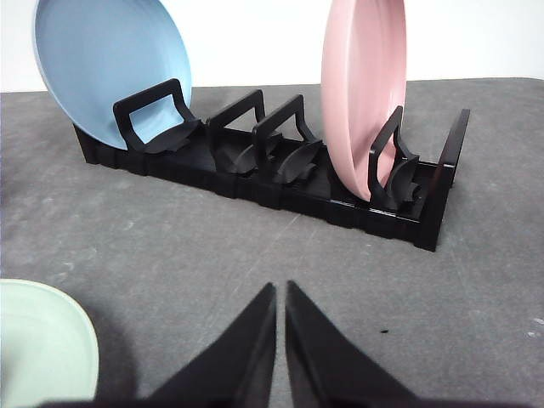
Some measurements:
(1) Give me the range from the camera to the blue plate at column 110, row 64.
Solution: 443 millimeters
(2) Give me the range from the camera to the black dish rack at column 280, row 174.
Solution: 375 millimeters
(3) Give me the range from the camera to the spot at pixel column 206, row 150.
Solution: 470 millimeters
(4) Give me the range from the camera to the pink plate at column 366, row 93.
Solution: 369 millimeters
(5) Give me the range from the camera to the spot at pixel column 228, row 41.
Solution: 663 millimeters
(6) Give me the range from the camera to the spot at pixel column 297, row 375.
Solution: 92 millimeters
